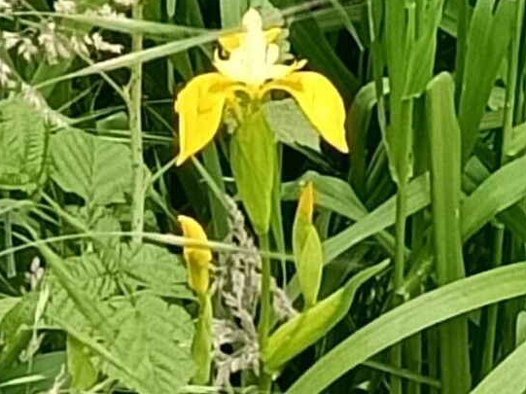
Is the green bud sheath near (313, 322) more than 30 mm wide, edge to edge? No.
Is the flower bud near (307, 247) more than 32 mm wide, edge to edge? No.
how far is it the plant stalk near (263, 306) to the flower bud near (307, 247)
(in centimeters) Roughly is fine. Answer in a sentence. As the crow flies, the plant stalk near (263, 306) to the flower bud near (307, 247) is 5 cm.
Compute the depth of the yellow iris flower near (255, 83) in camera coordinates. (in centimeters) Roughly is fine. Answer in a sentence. In camera coordinates, the yellow iris flower near (255, 83) has a depth of 103 cm.
